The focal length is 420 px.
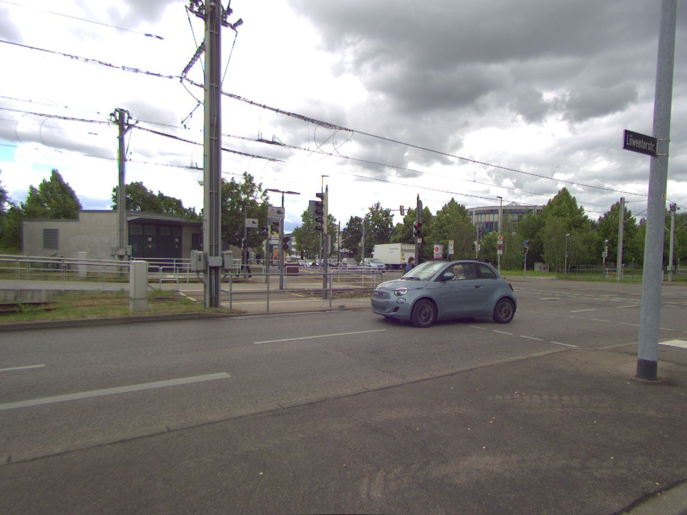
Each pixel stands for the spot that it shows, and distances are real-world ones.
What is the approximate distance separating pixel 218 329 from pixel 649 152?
7194 mm

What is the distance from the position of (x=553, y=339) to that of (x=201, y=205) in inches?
348

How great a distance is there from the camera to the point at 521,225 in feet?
222

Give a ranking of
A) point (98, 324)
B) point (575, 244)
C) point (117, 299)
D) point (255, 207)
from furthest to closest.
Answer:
point (575, 244), point (255, 207), point (117, 299), point (98, 324)

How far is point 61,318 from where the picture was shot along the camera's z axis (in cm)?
859

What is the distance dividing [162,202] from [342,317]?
179 ft

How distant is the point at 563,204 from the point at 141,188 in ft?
195

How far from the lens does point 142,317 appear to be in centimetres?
939

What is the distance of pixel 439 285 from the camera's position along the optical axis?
970cm

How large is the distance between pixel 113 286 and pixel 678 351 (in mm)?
15934

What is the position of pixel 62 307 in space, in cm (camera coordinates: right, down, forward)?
(-711, 122, 1072)

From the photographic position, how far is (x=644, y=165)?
4.93 meters

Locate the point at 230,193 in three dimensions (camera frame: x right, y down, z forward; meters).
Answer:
(-8.26, -4.50, 30.99)

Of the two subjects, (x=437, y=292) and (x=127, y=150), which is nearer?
(x=437, y=292)

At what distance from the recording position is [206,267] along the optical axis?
36.5 ft

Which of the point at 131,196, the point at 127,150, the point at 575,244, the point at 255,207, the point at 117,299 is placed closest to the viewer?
the point at 117,299

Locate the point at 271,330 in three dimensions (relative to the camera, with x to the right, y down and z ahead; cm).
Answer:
(-142, 139, 832)

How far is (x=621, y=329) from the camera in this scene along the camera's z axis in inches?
360

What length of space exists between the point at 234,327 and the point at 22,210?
3554 centimetres

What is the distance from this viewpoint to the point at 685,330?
9195mm

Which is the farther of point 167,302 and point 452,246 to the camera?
point 452,246

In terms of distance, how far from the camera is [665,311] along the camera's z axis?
495 inches
